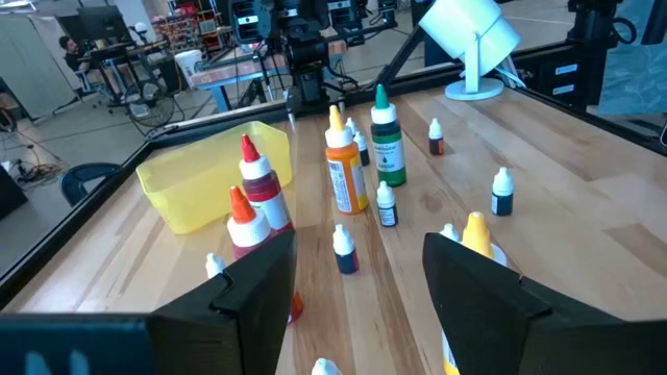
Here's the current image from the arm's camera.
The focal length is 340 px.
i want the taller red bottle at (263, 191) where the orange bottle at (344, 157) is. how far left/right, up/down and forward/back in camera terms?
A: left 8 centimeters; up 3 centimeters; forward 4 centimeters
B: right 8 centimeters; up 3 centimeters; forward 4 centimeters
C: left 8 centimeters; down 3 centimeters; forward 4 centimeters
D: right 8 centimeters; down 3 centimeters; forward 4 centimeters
B
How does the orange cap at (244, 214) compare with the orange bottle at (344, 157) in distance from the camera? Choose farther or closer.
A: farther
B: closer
B
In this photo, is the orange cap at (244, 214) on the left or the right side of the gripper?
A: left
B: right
A
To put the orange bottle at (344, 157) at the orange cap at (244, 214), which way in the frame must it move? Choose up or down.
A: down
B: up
A
